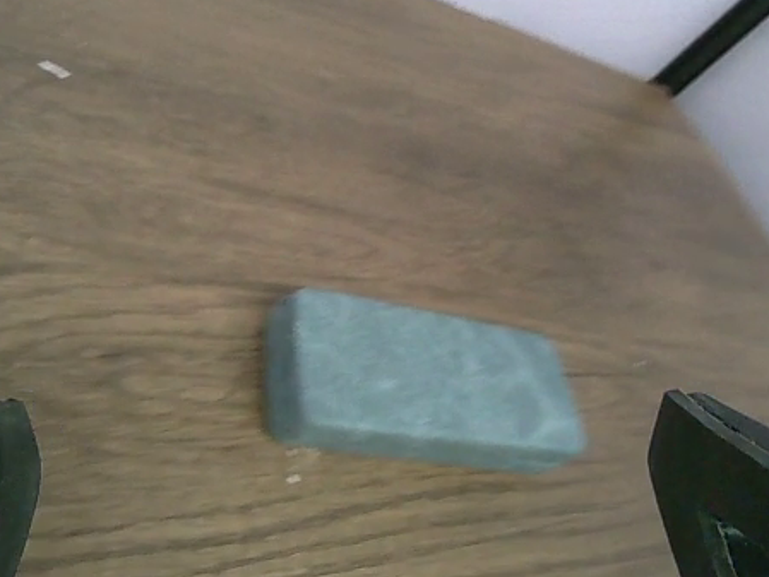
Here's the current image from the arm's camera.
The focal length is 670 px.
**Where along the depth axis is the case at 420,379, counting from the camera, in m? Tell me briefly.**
The z-distance from the camera to the case at 420,379 is 0.304 m.

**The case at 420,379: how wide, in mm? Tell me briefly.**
For the case at 420,379, the width is 70 mm.

